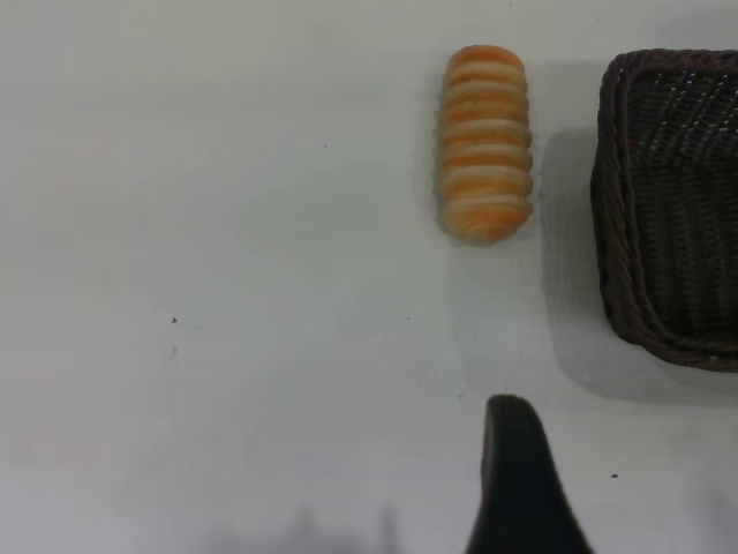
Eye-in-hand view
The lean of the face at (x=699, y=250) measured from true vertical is 87°.
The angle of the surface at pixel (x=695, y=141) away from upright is 13°.
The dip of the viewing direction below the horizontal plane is 70°.
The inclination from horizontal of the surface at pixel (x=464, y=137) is 27°.
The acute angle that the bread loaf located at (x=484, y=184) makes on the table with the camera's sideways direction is 88°.
